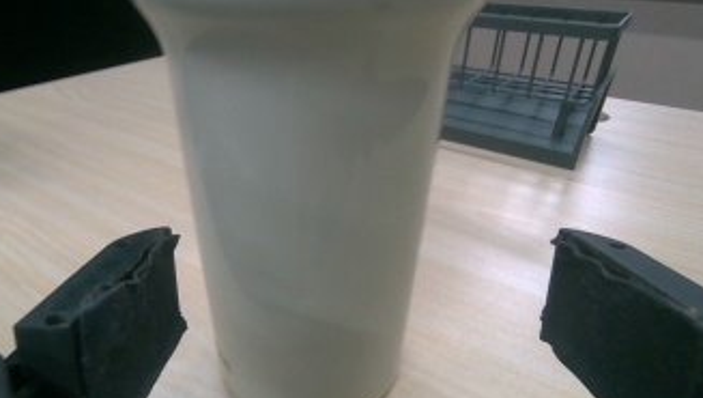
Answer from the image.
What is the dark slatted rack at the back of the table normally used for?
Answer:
Holding or draining dishes
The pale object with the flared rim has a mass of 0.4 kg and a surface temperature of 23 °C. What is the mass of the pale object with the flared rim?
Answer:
Its mass is 0.4 kg.
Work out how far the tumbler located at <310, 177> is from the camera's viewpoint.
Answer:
11.8 cm.
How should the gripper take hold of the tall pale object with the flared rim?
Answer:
Close both jaws evenly on its sides and keep it upright while lifting.
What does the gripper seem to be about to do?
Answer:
Grasp the pale, cup-like object
